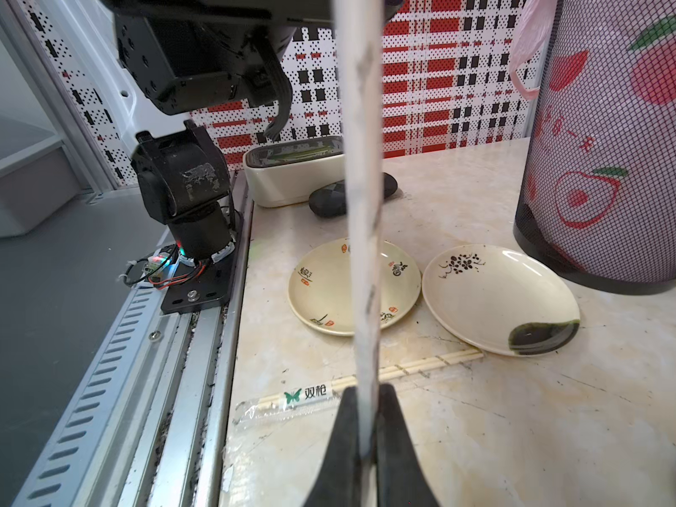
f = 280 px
Prompt: Could you estimate how far the point at x=665, y=192 is from the camera?
A) 82.3cm
B) 22.2cm
C) 42.7cm
Response: B) 22.2cm

Prompt: The point at x=635, y=88 and the point at x=577, y=312: which of them is farther from the lens?
A) the point at x=577, y=312
B) the point at x=635, y=88
Response: A) the point at x=577, y=312

Prompt: What depth does the camera see the point at x=230, y=254 at?
A) 40.2cm
B) 20.5cm
Response: A) 40.2cm

Prompt: What's the range from the camera to the point at x=421, y=399?
A) 23.0cm
B) 42.3cm
Response: A) 23.0cm

Prompt: What's the range from the camera to the point at x=571, y=20?
A) 84.1cm
B) 23.4cm
C) 35.8cm
D) 54.9cm
Response: B) 23.4cm

